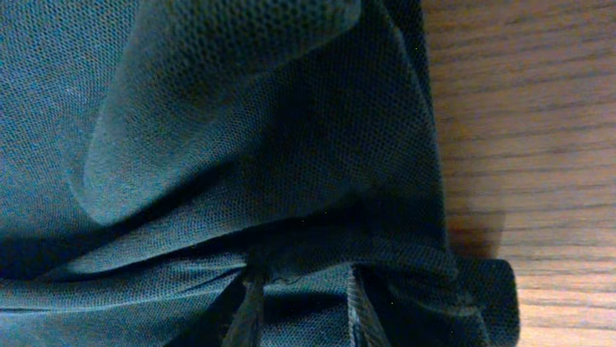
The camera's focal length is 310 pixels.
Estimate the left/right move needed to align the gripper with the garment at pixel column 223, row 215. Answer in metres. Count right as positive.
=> -0.022
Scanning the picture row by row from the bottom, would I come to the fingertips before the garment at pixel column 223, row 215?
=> yes
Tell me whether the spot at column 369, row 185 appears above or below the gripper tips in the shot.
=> above
